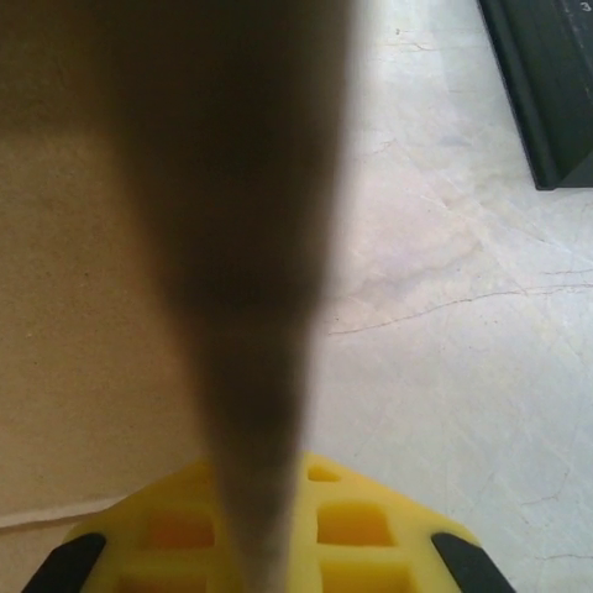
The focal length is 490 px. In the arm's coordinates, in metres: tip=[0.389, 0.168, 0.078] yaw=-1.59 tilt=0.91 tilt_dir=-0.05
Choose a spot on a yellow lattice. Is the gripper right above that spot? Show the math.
Yellow lattice: pixel (363, 525)
Going straight down, the gripper lands at: (256, 501)
Offset right in the image ~ 0.013 m
Offset up in the image ~ -0.009 m
Image right, in the arm's axes = (cos(yaw), sin(yaw)) = (cos(-1.59), sin(-1.59)) = (-0.019, -1.000)
Image up, in the arm's axes = (-sin(yaw), cos(yaw)) = (1.000, -0.019)
Move = offset right * image right + offset up * image up = 0.013 * (-0.019, -1.000) + (-0.009) * (1.000, -0.019) = (-0.009, -0.013) m
New position = tip + move = (0.389, 0.168) + (-0.009, -0.013) = (0.380, 0.155) m
Length of the move = sqrt((-0.009)**2 + (-0.013)**2) = 0.016 m
Lined up (within 0.02 m)? 0.016 < 0.02, so yes
